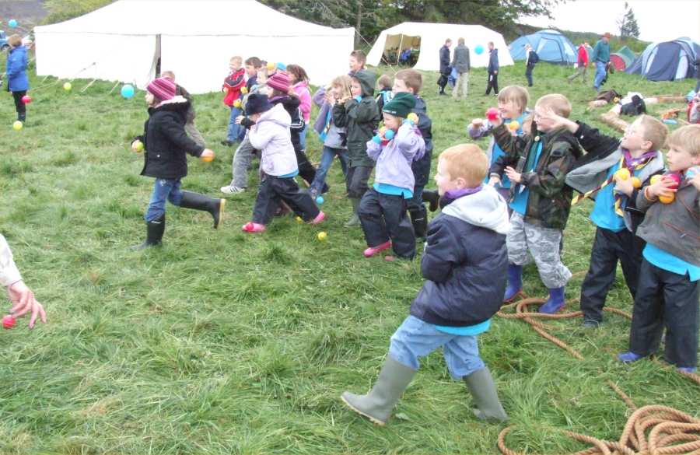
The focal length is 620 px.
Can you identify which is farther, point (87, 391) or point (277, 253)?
point (277, 253)

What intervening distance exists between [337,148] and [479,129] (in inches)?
99.9

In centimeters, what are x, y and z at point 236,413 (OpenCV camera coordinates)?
(-63, 104, 347)

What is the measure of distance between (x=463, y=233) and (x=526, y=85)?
20.3 m

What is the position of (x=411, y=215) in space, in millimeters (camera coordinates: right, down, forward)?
(657, -126, 6676)

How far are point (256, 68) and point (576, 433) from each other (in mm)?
8006

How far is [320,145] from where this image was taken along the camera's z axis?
1098 cm

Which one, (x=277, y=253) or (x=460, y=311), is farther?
(x=277, y=253)

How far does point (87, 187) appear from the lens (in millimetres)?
7898

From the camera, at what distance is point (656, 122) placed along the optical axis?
4.23 meters

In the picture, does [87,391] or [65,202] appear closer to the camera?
[87,391]

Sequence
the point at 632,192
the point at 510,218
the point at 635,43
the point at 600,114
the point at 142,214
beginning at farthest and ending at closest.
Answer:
the point at 635,43
the point at 600,114
the point at 142,214
the point at 510,218
the point at 632,192

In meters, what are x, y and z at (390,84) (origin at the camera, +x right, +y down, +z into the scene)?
(0.47, -1.68, 7.29)

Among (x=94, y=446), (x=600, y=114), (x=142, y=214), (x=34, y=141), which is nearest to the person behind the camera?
(x=94, y=446)

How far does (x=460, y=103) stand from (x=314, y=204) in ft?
38.0

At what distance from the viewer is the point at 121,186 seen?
822 centimetres

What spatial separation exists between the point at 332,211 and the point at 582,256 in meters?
2.91

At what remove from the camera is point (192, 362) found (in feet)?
13.0

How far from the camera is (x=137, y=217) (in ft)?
23.1

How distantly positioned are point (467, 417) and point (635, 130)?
230cm

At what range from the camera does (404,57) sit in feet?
99.3

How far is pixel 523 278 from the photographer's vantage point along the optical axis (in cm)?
584

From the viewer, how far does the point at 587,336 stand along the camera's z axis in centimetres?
463
